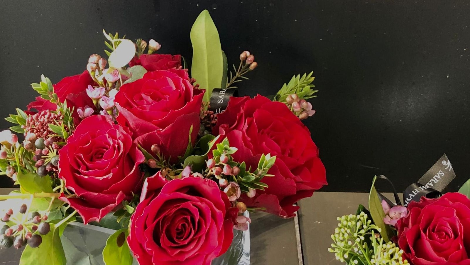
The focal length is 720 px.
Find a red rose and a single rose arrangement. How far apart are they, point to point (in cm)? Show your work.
Red rose: pixel (278, 142), depth: about 45.7 cm
Single rose arrangement: pixel (429, 250), depth: about 44.7 cm
Gap across the image: about 11.4 cm
Depth gap = 45.7 - 44.7 = 1.0 cm
Total distance = sqrt(gap across the image^2 + depth gap^2) = sqrt(11.4^2 + 1.0^2) = 11.4 cm
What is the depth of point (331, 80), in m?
0.650
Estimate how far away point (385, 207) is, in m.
0.495
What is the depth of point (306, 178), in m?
0.460
